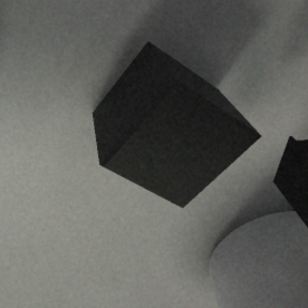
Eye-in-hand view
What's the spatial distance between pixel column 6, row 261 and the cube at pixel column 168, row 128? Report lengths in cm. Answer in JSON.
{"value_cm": 11.1}
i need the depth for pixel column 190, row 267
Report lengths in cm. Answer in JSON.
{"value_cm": 17.6}
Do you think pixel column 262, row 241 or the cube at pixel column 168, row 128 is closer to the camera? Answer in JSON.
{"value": "cube at pixel column 168, row 128"}
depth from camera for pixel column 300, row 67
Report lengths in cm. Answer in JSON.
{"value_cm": 12.2}
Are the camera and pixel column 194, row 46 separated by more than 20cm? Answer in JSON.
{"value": false}
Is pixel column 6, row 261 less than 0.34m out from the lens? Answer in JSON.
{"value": true}
